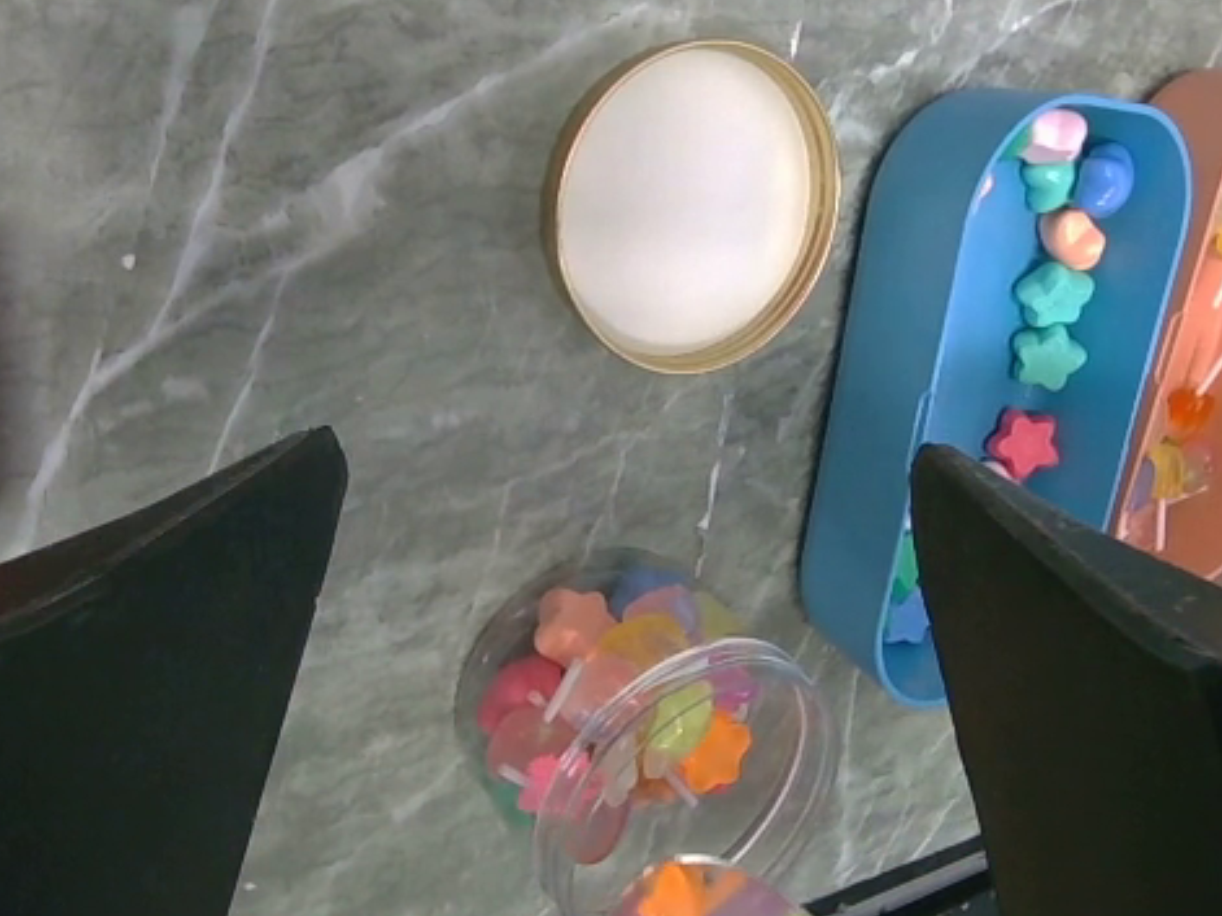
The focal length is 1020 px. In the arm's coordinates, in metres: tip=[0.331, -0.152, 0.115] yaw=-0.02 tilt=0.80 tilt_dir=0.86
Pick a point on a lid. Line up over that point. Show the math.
Lid: at (691, 201)
Where the gripper would land: (390, 305)
Gap right in the picture ≈ 0.080 m
Gap up in the picture ≈ 0.018 m
Picture right, in the arm's axes = (cos(yaw), sin(yaw)) = (cos(-0.02), sin(-0.02)) = (1.000, -0.020)
Picture up, in the arm's axes = (-sin(yaw), cos(yaw)) = (0.020, 1.000)
Move = gap right × picture right + gap up × picture up = 0.080 × (1.000, -0.020) + 0.018 × (0.020, 1.000) = (0.080, 0.016) m
Goal = tip + move = (0.331, -0.152) + (0.080, 0.016) = (0.411, -0.136) m
Length of the move = √(0.080² + 0.016²) = 0.082 m
Already lined up (within 0.02 m)? 0.082 ≥ 0.02, so no
